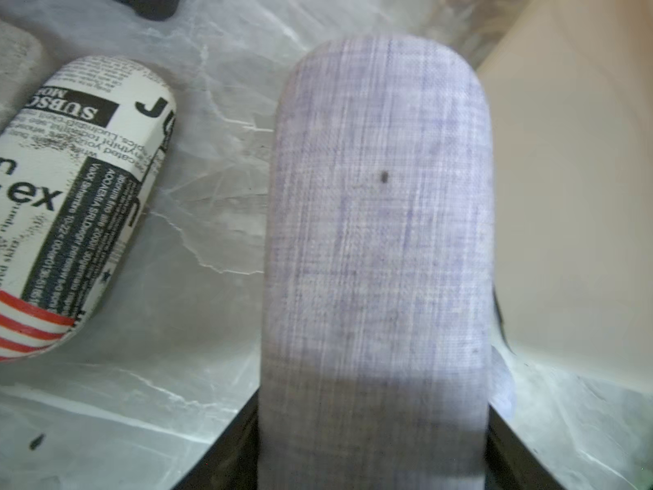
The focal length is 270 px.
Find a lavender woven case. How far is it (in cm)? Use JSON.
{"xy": [378, 254], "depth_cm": 6.4}
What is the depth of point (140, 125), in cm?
15.1
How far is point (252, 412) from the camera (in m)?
0.08
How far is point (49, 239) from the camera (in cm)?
12.6
